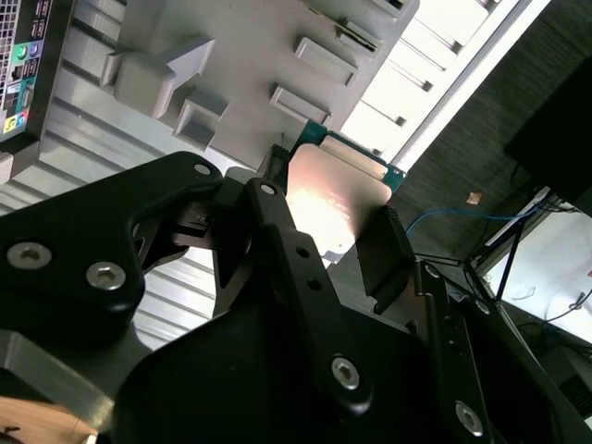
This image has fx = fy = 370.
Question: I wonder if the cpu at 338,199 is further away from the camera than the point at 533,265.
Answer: no

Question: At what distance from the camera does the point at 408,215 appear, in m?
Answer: ~1.40 meters

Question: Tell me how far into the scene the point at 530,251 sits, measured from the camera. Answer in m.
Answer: ~1.31 meters

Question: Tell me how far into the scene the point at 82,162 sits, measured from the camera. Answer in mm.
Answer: ~393 millimeters

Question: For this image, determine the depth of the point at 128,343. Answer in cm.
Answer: ~7 centimeters

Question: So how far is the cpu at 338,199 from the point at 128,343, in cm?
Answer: ~10 centimeters

